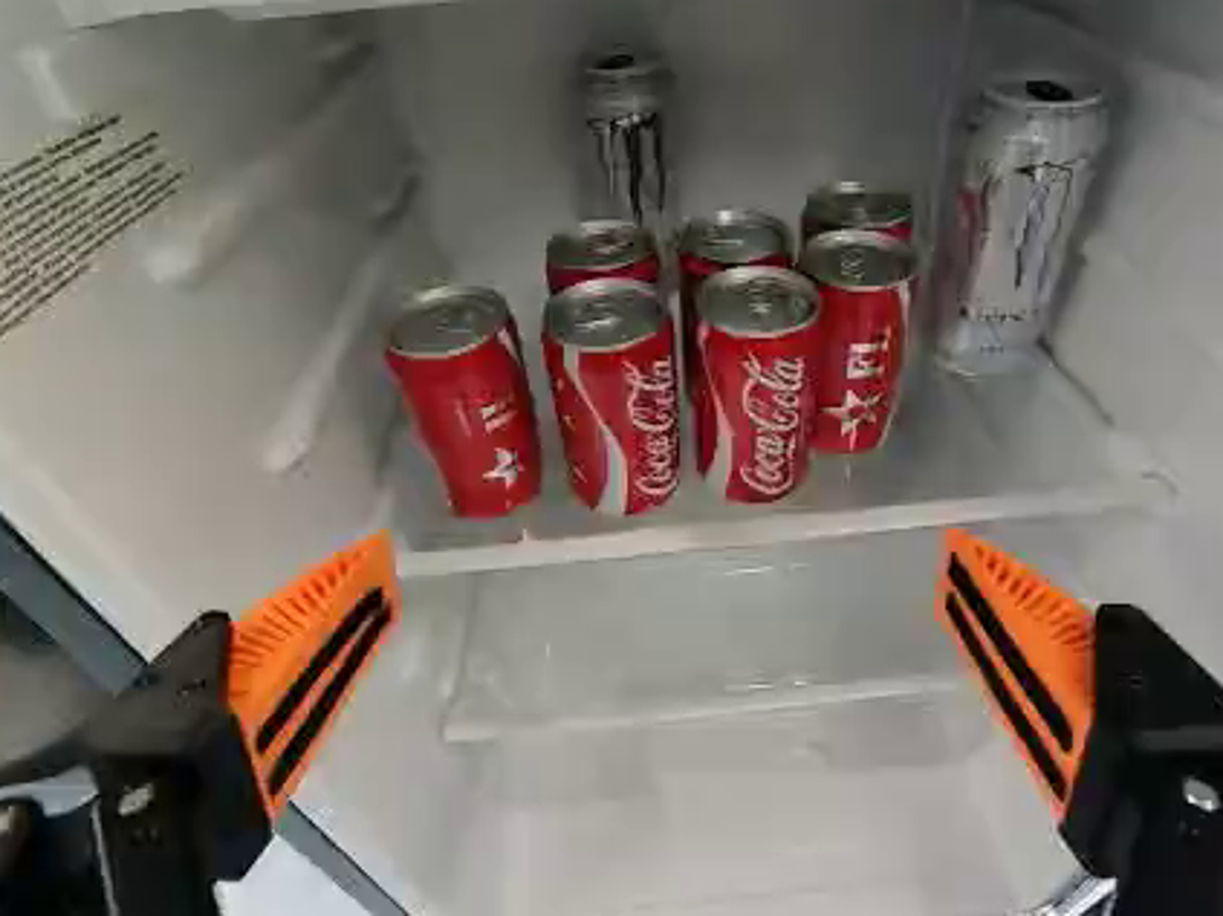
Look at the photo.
The estimate for the length of the silver can at x=1022, y=221 is 6.1 inches.
The silver can at x=1022, y=221 is roughly 2.2 inches across.
The scene depth at the shelf at x=706, y=536 is 13.0 inches.
Looking through the camera, the taller-looking can at x=623, y=140 is about 16.0 inches away.
Relative to the camera, the silver can at x=1022, y=221 sits at a depth of 13.2 inches.
